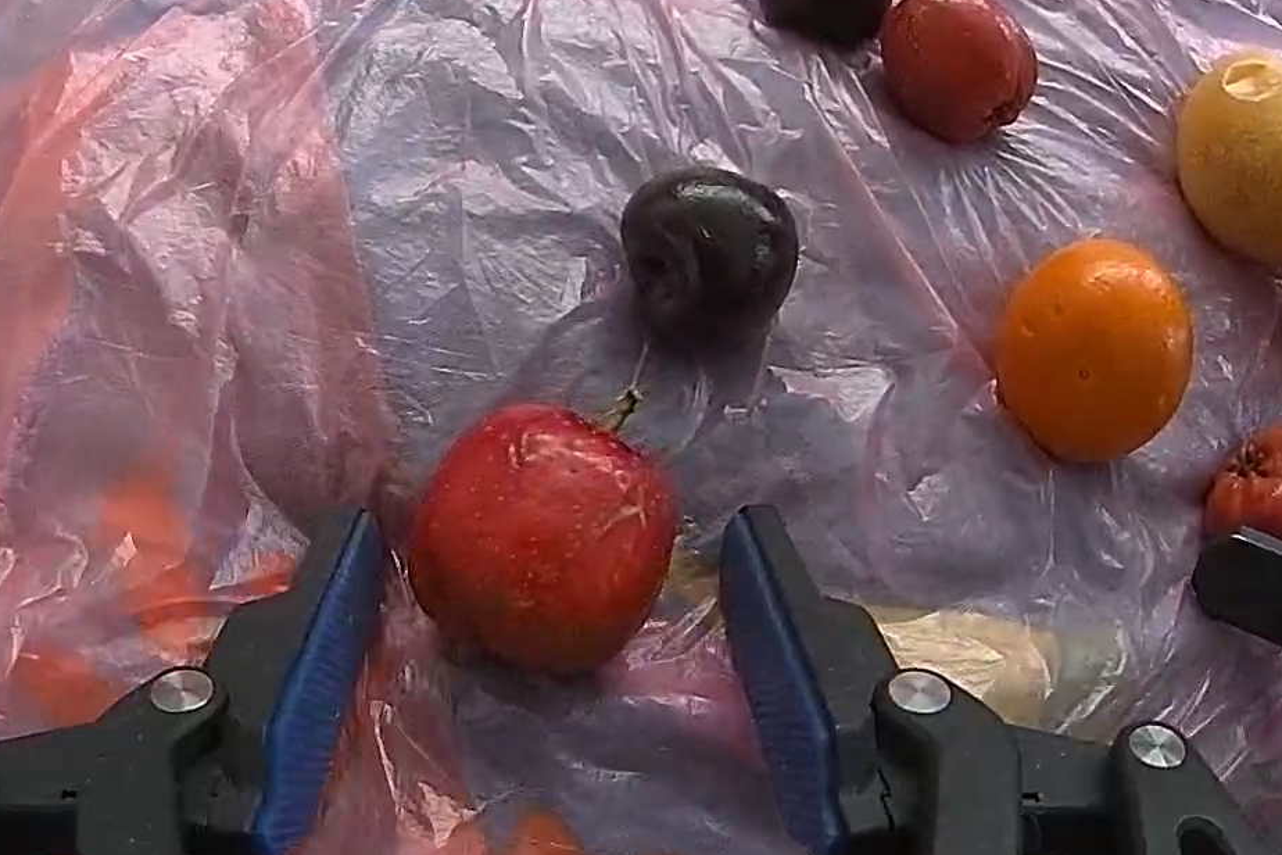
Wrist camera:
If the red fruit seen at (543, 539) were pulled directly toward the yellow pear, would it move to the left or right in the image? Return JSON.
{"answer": "right"}

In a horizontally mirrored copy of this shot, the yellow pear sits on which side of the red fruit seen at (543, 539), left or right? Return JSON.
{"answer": "left"}

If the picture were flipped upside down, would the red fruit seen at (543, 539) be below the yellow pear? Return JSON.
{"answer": "no"}

